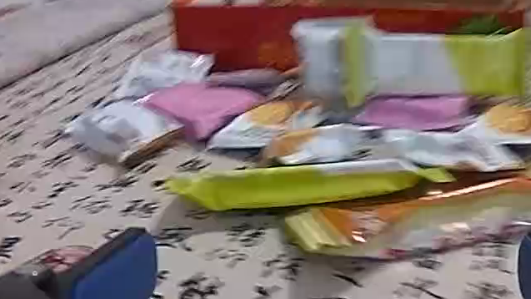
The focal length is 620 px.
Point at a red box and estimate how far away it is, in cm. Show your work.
Pixel: (238, 17)
Opposite edges: (173, 18), (525, 15)
Span in the image = sqrt((525 - 173)**2 + (18 - 15)**2) = 352 px
Actual span ~ 31.6 cm
Distance = focal length * actual span / span in the image = 620 * 31.6 / 352 = 55.7 cm
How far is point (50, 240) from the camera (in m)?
0.316
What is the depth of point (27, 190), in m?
0.372
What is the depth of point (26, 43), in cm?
66.4
